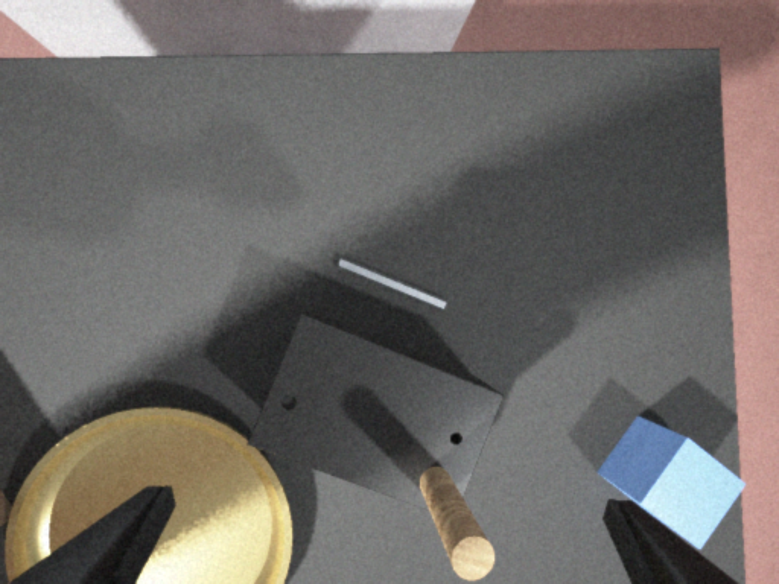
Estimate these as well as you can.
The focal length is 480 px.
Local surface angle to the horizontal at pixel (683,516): 0°
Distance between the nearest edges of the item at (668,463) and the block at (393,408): 0.095 m
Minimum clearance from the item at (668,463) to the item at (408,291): 0.136 m
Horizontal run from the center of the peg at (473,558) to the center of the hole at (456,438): 0.022 m
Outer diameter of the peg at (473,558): 0.015 m
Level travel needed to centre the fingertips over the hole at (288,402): 0.035 m
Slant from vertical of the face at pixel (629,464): 0°
